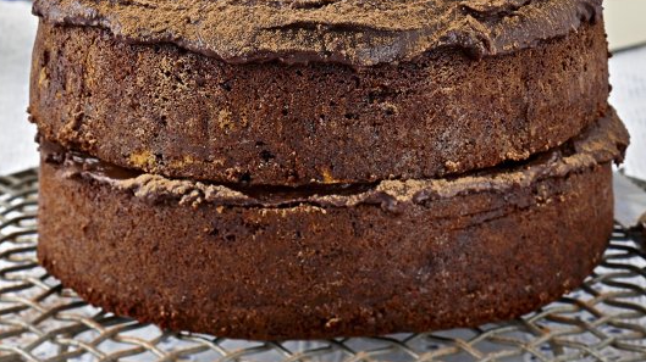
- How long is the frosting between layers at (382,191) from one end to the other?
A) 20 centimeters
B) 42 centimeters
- A
